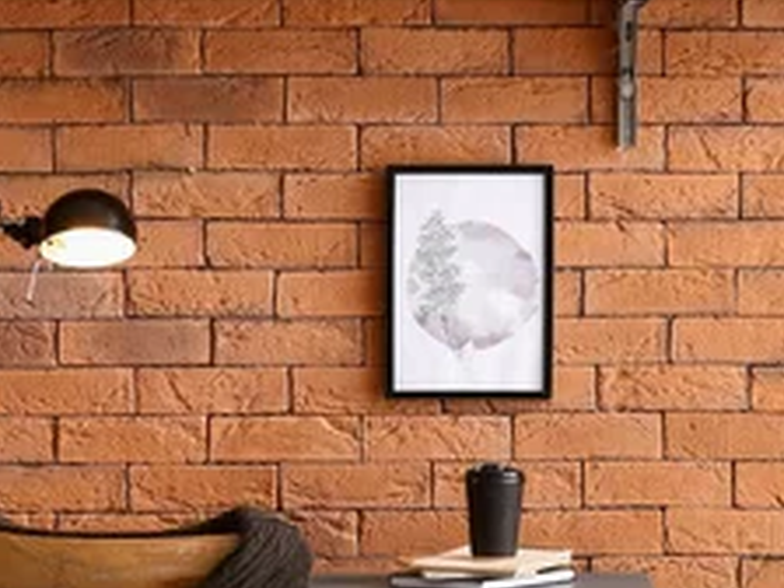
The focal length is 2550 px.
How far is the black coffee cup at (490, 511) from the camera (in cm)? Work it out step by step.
Endpoints: (494, 463), (494, 560)
True span ~ 13.8 cm
Apparent span = 560 - 463 = 97 px
Distance = focal length * true span / apparent span = 2550 * 13.8 / 97 = 362.8 cm
